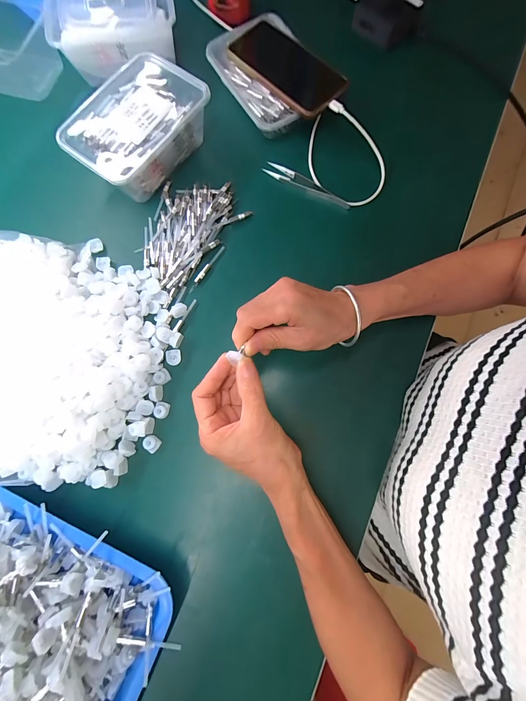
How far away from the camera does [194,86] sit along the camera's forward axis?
0.372m

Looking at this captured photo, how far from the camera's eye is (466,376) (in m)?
0.248

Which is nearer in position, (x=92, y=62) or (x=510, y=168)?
(x=92, y=62)

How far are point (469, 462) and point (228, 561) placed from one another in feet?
0.846

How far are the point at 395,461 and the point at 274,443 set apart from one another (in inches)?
5.01

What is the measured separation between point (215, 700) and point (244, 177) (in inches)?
23.39

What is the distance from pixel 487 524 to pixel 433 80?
0.594 meters

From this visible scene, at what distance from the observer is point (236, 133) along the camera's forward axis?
0.424 meters

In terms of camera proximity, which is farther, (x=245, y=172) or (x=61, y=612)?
(x=245, y=172)

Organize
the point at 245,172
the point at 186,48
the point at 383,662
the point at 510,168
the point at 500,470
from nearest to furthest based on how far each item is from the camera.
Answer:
the point at 500,470 → the point at 383,662 → the point at 245,172 → the point at 186,48 → the point at 510,168

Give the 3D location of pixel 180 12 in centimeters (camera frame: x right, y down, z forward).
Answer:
(-12.9, -53.0, 46.3)

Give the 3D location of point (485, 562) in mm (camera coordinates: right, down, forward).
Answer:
(136, 130, 181)

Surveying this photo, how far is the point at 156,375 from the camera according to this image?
34.6 cm

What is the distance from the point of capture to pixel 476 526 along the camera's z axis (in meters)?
0.193

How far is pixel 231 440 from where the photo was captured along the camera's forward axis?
0.817 feet

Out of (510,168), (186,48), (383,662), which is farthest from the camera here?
(510,168)

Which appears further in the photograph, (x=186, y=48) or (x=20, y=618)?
(x=186, y=48)

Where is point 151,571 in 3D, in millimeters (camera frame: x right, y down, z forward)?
(-106, 211, 281)

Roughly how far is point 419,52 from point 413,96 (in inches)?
1.93

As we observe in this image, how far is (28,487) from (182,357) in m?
0.202

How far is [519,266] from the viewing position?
30.8cm

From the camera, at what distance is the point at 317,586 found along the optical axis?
24.7cm

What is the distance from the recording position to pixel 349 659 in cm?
23.9
